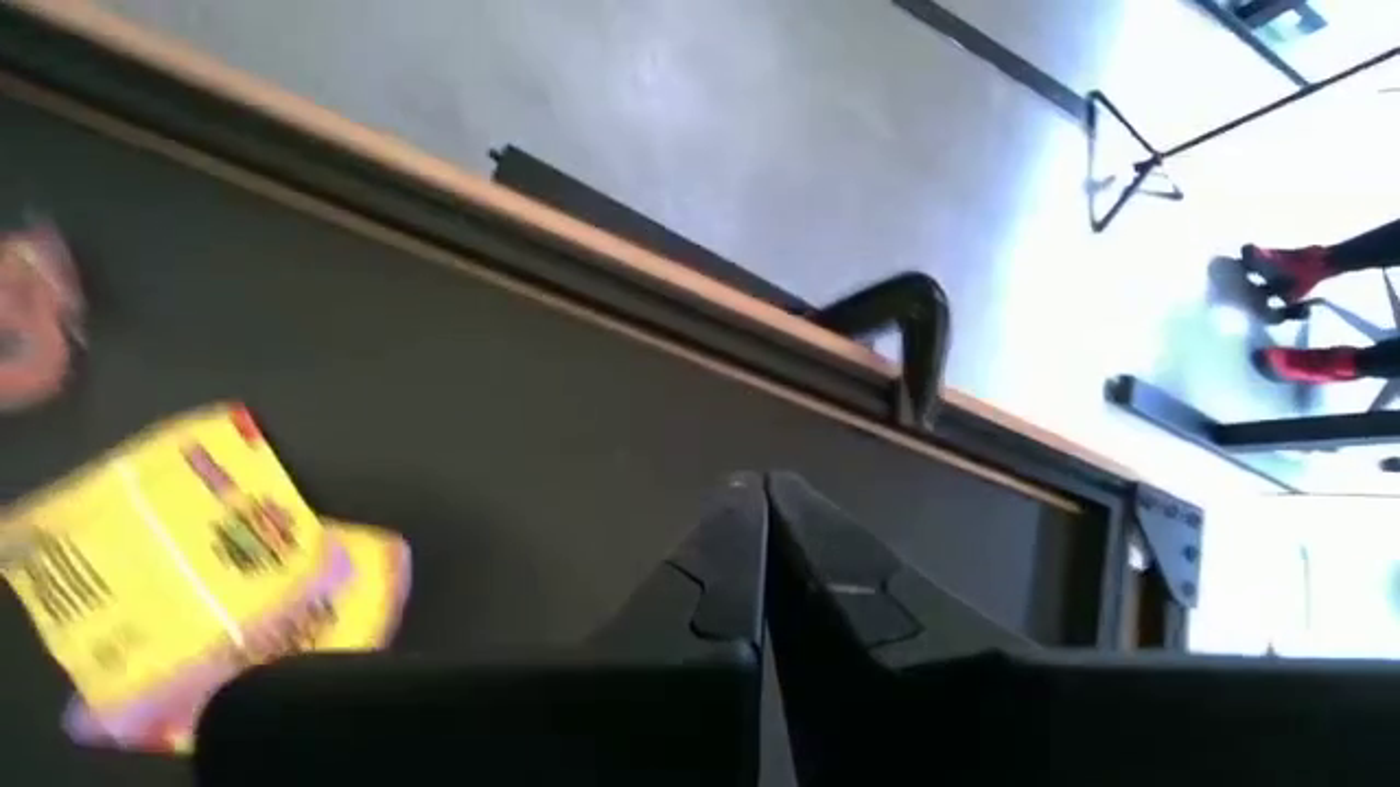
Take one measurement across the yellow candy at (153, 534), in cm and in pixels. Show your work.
Actual size ≈ 7.1 cm
Edge pixels: (108, 454), (218, 648)
Size in pixels = √((218 - 108)² + (648 - 454)²) = 223 px
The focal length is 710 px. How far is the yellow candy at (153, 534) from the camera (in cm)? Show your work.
Depth = focal length × actual size / size in pixels = 710 × 7.1 / 223 = 22.6 cm
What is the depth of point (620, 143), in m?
1.197
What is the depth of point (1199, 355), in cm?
180.1
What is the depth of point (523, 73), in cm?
114.0
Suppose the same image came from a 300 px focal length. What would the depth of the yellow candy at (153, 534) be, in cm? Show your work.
Depth = focal length × actual size / size in pixels = 300 × 7.1 / 223 = 9.6 cm
